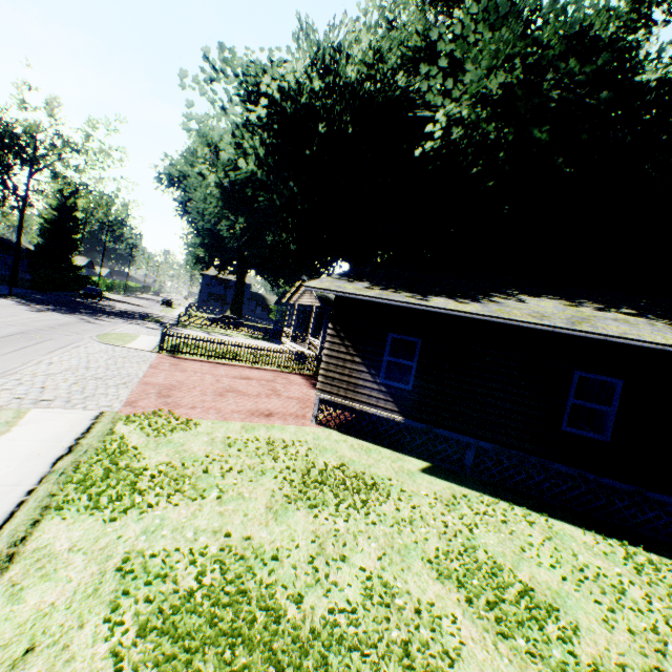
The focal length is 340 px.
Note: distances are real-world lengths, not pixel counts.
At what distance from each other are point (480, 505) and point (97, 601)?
744cm

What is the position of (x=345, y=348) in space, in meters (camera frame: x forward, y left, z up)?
(11.14, -0.33, -0.40)

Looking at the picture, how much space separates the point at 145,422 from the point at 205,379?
582 centimetres

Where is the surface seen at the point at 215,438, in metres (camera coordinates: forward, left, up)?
(8.66, 3.10, -2.64)

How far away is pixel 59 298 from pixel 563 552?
47.3 m

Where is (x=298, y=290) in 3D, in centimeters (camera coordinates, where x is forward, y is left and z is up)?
(2944, 327, 400)

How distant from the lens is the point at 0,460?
5.74m

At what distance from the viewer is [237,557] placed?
464 cm

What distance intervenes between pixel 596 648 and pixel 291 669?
4.13 m

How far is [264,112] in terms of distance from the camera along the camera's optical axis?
11930mm

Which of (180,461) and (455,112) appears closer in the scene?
(180,461)

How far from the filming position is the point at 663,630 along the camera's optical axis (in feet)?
16.5

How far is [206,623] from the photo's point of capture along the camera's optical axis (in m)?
3.65

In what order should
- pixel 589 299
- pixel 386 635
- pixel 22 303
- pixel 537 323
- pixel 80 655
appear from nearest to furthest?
pixel 80 655 → pixel 386 635 → pixel 537 323 → pixel 589 299 → pixel 22 303

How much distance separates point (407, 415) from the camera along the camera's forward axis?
33.8 ft

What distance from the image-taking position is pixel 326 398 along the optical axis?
11219mm

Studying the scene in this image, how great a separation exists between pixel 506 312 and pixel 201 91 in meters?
14.8

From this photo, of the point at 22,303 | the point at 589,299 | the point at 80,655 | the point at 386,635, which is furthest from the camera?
the point at 22,303

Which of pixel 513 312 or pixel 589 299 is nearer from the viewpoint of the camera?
pixel 513 312

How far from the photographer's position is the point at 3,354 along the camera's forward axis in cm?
1216

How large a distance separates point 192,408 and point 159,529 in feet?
19.1

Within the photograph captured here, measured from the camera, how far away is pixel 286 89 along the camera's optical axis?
38.4ft
